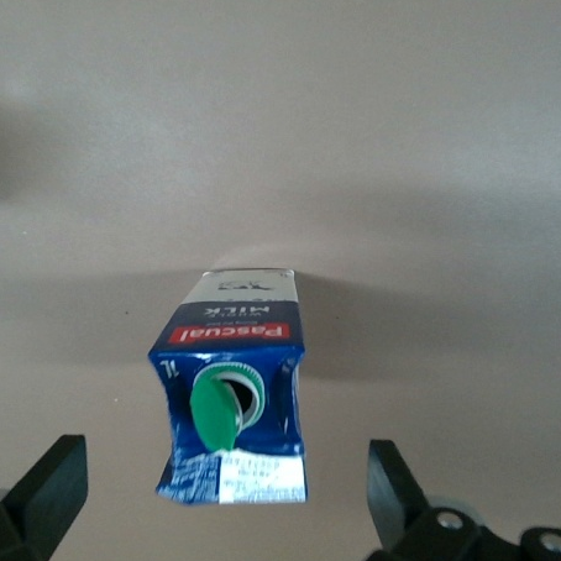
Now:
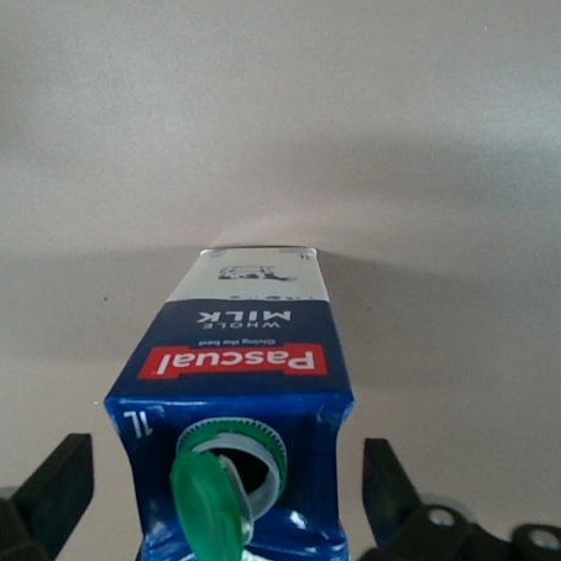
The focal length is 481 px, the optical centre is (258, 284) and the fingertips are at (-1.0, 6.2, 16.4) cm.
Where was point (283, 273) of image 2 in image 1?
[266, 285]
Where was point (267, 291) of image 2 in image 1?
[253, 296]
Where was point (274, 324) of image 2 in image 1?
[257, 313]
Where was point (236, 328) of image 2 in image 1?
[231, 316]
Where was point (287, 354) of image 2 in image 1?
[264, 328]
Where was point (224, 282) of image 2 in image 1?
[222, 291]
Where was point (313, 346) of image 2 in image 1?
[282, 324]
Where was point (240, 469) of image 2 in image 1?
[235, 390]
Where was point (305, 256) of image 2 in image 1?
[284, 275]
